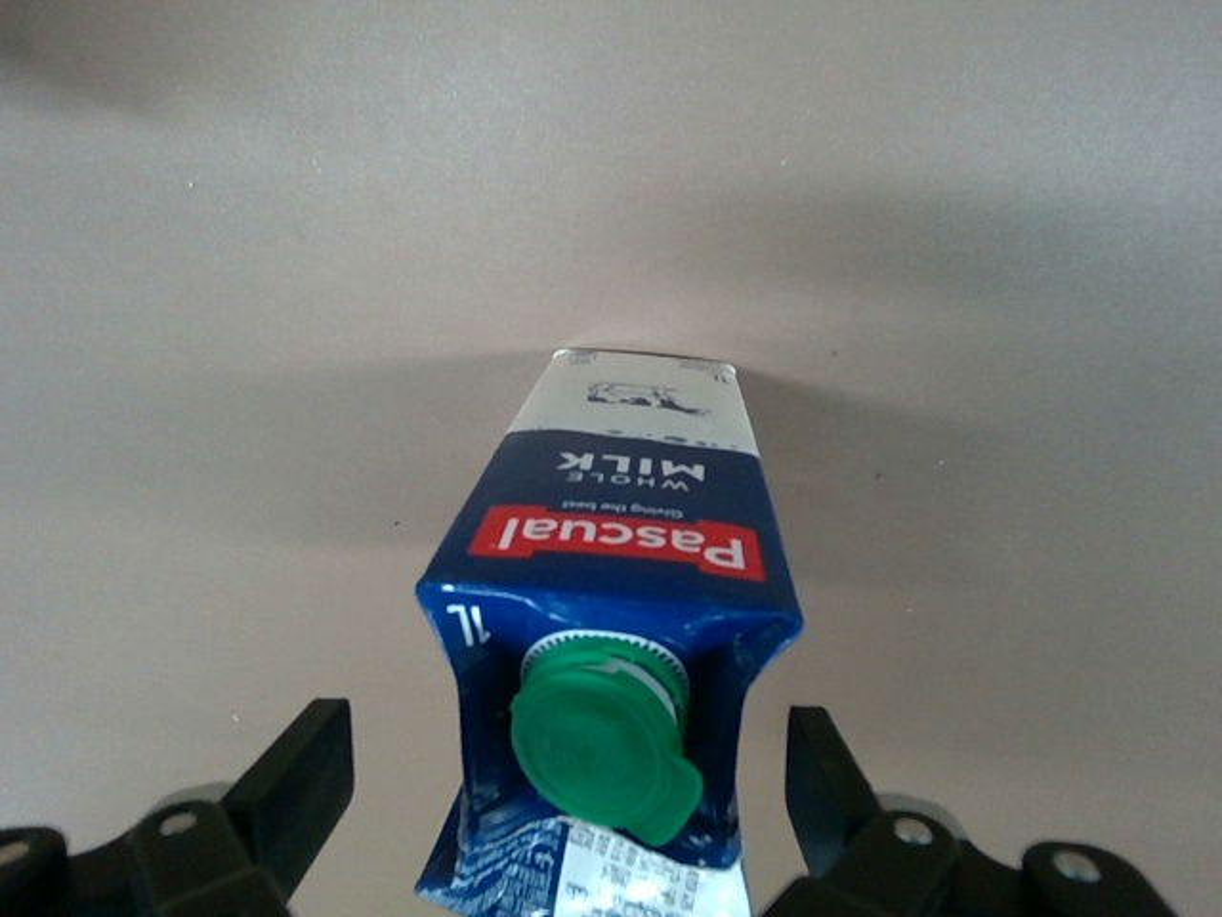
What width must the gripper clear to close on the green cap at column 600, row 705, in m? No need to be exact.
About 0.03 m
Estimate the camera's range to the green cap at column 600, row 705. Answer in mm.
About 120 mm
